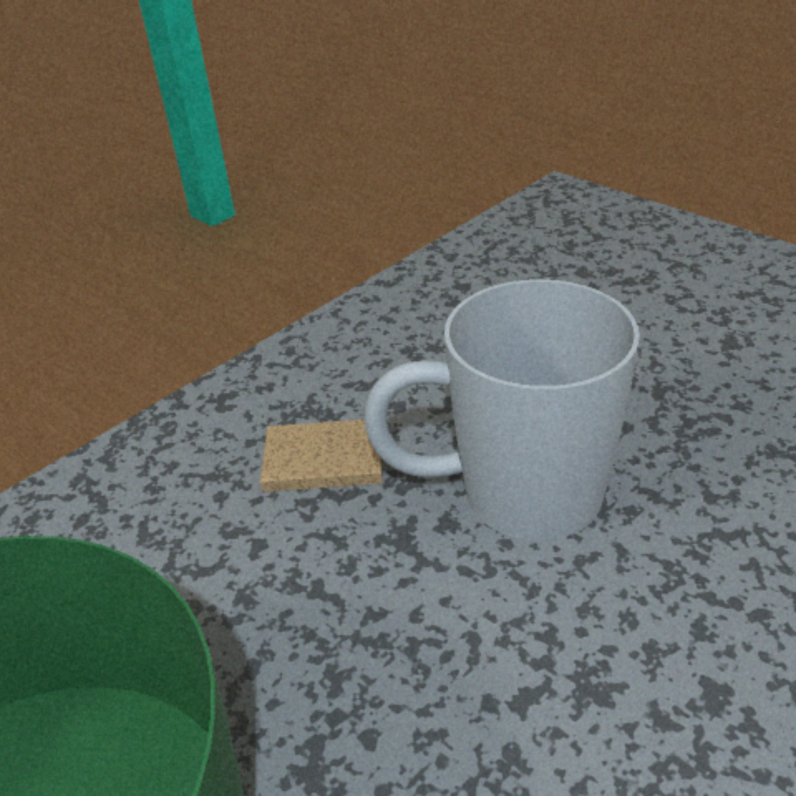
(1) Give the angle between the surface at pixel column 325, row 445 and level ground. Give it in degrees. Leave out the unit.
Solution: 0
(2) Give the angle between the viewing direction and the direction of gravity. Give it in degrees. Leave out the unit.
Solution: 51
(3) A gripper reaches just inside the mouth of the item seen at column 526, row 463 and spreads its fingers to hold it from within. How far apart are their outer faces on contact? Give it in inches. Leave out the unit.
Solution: 3.0
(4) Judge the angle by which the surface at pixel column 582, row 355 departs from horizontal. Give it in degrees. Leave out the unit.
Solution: 86
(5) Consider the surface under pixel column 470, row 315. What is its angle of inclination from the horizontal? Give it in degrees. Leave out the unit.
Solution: 88
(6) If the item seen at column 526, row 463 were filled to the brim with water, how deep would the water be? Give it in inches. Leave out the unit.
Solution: 3.5
